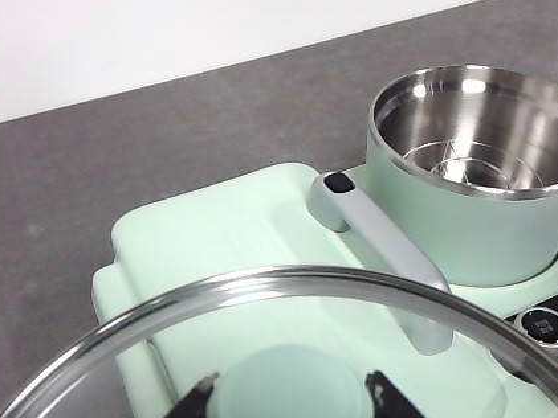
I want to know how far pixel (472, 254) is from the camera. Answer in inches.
15.5 in
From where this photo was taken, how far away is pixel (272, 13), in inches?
30.3 in
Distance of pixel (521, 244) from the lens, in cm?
38.7 cm
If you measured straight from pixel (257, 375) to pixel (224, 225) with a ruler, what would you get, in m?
0.324 m
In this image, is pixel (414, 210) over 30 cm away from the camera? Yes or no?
Yes
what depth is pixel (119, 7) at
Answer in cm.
67.8 cm
